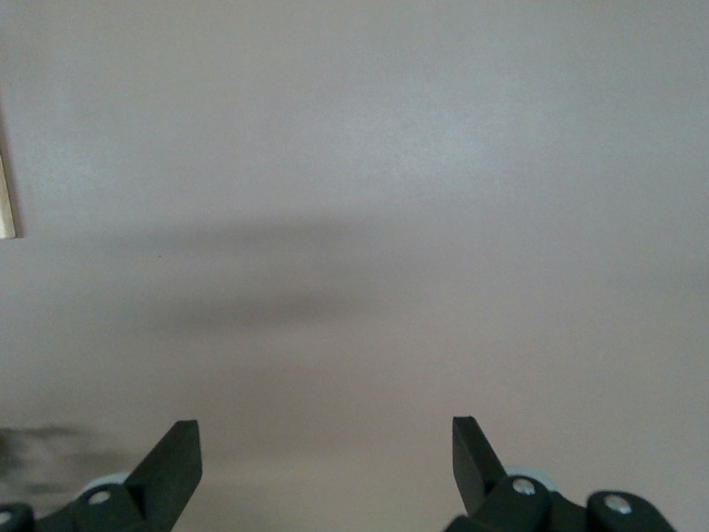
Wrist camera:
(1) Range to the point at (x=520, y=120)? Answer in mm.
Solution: 512 mm
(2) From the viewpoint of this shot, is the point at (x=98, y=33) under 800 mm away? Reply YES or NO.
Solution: YES
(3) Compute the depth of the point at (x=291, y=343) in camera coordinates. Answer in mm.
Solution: 578 mm
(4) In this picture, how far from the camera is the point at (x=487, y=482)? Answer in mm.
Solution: 113 mm
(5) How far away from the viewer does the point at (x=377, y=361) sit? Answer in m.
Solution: 0.582 m
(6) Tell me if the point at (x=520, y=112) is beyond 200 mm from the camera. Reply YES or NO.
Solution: YES
